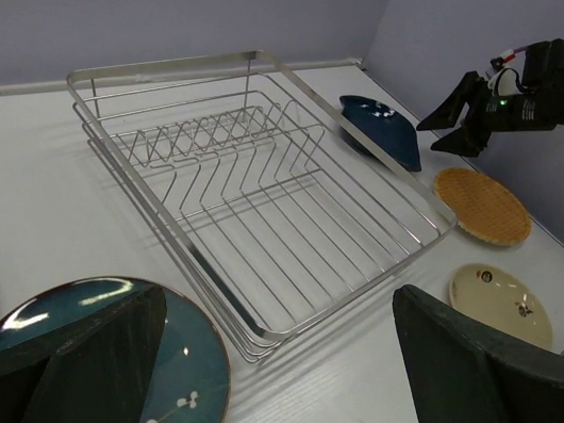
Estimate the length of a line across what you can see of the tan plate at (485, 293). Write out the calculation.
True span ≈ 14.8 cm
Opposite edges: (452, 278), (550, 322)
Span in the image = √((550 - 452)² + (322 - 278)²) = 107 px
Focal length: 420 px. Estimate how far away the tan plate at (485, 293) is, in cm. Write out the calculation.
Depth = focal length · true span / span in the image = 420 · 14.8 / 107 = 58.1 cm
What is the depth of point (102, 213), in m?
0.495
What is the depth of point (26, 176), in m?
0.498
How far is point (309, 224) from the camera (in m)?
0.579
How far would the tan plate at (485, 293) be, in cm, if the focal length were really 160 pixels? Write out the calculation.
Depth = focal length · true span / span in the image = 160 · 14.8 / 107 = 22.1 cm
